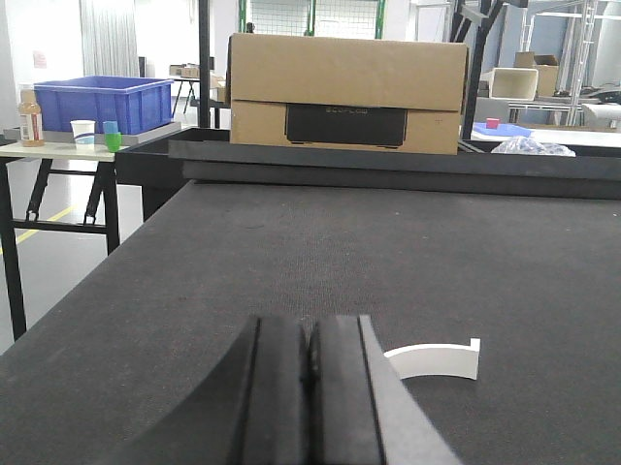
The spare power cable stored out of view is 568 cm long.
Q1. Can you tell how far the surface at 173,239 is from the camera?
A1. 25.8 in

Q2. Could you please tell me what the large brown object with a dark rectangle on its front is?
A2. It appears to be a cardboard box.

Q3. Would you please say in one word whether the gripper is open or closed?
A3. Closed

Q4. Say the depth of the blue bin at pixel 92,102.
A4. 57.3 in

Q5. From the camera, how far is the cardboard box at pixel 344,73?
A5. 36.2 in

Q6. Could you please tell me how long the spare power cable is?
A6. The spare power cable is 568 cm long.

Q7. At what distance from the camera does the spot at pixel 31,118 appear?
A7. 53.9 in

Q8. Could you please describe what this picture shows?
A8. A dark gripper reaches over a dark tabletop towards a curved white piece, with boxes, bins and other items in a bright workspace behind it.

